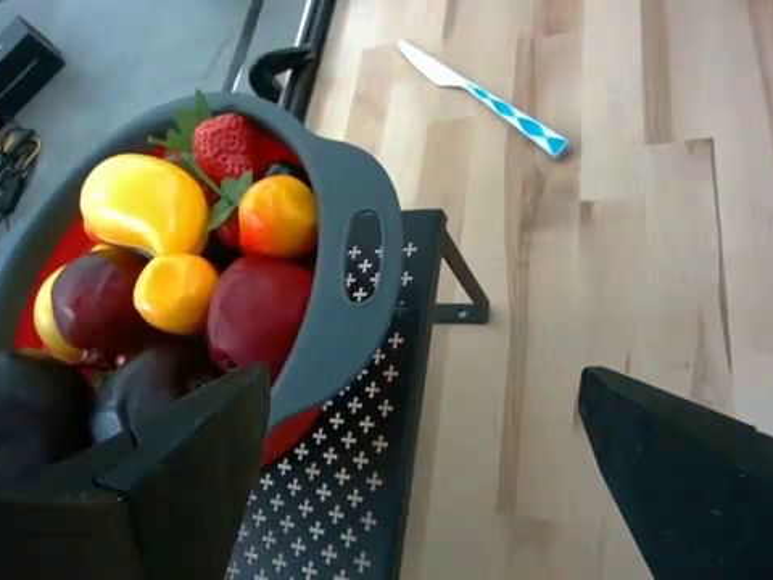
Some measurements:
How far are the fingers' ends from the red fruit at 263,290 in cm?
8.9 centimeters.
